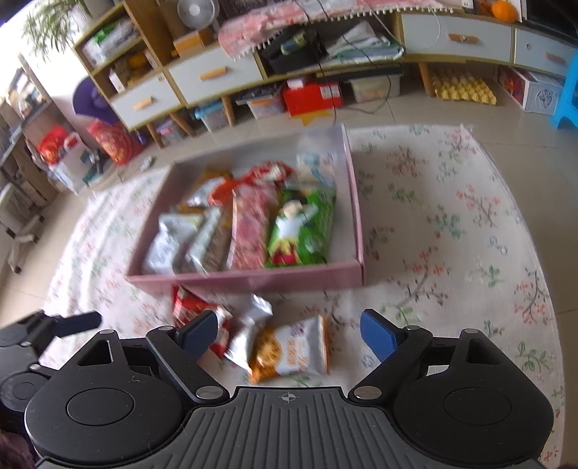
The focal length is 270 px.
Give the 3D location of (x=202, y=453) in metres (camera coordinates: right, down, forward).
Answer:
(-0.016, 0.038, 0.037)

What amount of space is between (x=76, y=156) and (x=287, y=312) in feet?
6.10

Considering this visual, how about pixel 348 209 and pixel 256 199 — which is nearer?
pixel 256 199

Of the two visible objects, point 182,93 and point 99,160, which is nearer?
point 182,93

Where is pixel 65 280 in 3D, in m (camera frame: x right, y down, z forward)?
(-0.427, 0.060, 0.379)

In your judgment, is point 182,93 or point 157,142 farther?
point 157,142

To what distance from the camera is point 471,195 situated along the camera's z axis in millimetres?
244

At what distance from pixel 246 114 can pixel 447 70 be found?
0.96 m

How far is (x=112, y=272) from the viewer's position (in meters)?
0.34

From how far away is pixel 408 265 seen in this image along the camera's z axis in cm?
22.8

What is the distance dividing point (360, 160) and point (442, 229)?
0.14 metres

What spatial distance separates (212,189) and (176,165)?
112mm

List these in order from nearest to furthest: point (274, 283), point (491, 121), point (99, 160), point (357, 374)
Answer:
point (357, 374) → point (274, 283) → point (491, 121) → point (99, 160)

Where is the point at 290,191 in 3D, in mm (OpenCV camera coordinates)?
(1, -55, 257)

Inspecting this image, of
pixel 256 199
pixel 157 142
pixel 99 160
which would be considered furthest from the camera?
pixel 99 160

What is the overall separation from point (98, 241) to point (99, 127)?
1202 mm

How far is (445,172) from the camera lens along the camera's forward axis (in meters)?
0.27

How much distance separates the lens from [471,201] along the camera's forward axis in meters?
0.24

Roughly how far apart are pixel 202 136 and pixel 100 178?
0.82m

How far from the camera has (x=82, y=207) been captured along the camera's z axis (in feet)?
4.36

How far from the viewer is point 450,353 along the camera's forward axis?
0.07 metres

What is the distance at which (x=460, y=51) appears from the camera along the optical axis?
24.78 inches

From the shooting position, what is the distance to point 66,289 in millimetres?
365
